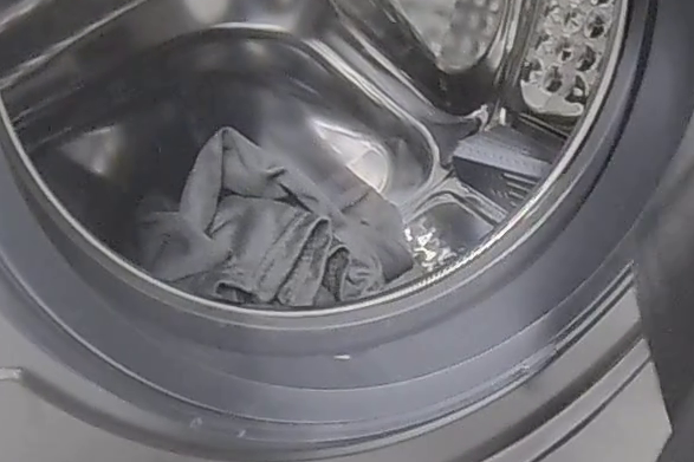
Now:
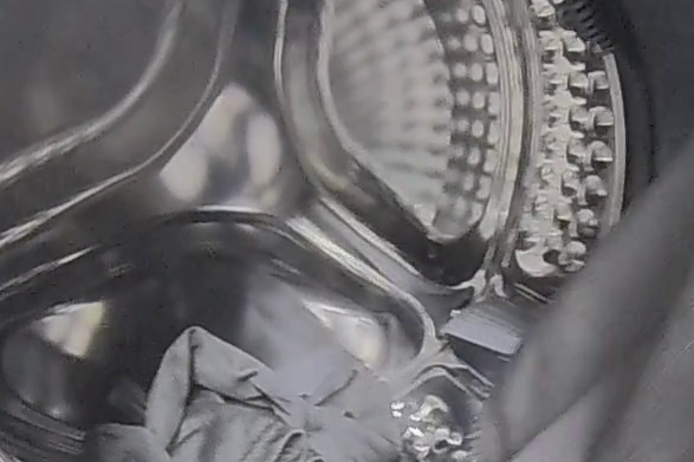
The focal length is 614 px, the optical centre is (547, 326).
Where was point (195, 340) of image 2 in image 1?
[228, 141]
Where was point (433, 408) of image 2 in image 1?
[437, 232]
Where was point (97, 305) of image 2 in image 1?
[117, 130]
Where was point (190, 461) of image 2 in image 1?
[227, 244]
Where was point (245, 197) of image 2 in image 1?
[267, 18]
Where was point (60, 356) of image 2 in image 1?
[86, 174]
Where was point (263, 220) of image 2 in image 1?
[283, 40]
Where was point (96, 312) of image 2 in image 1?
[115, 137]
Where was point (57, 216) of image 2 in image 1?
[87, 40]
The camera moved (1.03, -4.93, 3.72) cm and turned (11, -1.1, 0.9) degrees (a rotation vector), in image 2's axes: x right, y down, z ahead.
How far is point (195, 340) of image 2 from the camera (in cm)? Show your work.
In image 1: (228, 141)
Lens distortion: too large to triangulate
Depth ≈ 32.7 cm
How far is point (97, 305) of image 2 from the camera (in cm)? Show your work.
In image 1: (117, 130)
Lens distortion: too large to triangulate
Depth ≈ 36.8 cm
